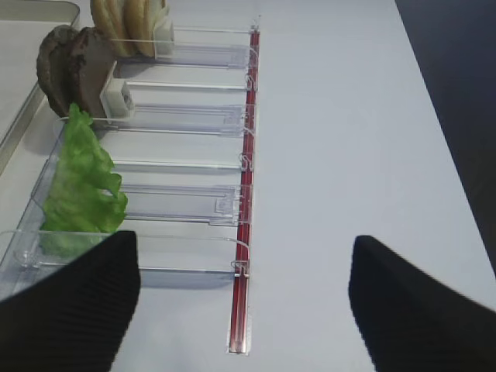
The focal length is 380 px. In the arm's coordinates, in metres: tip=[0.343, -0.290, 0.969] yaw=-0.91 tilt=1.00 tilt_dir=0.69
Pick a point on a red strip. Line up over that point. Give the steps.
Red strip: at (238, 315)
Where the gripper would land: (260, 358)
Offset right in the picture ≈ -0.016 m
Offset up in the picture ≈ 0.029 m
Picture right, in the arm's axes = (cos(yaw), sin(yaw)) = (cos(-0.91), sin(-0.91)) = (0.614, -0.790)
Picture up, in the arm's axes = (-sin(yaw), cos(yaw)) = (0.790, 0.614)
Move = offset right × picture right + offset up × picture up = -0.016 × (0.614, -0.790) + 0.029 × (0.790, 0.614) = (0.013, 0.030) m
Goal = tip + move = (0.343, -0.290) + (0.013, 0.030) = (0.356, -0.260) m
Length of the move = √(0.013² + 0.030²) = 0.033 m
Lined up before the move (within 0.02 m)? 0.033 ≥ 0.02, so no
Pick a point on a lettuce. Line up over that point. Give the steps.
Lettuce: at (85, 201)
Where the gripper would land: (260, 358)
Offset right in the picture ≈ -0.125 m
Offset up in the picture ≈ 0.096 m
Picture right, in the arm's axes = (cos(yaw), sin(yaw)) = (cos(-0.91), sin(-0.91)) = (0.614, -0.790)
Picture up, in the arm's axes = (-sin(yaw), cos(yaw)) = (0.790, 0.614)
Move = offset right × picture right + offset up × picture up = -0.125 × (0.614, -0.790) + 0.096 × (0.790, 0.614) = (-0.001, 0.158) m
Goal = tip + move = (0.343, -0.290) + (-0.001, 0.158) = (0.342, -0.132) m
Length of the move = √((-0.001)² + 0.158²) = 0.158 m
Lined up before the move (within 0.02 m)? 0.158 ≥ 0.02, so no
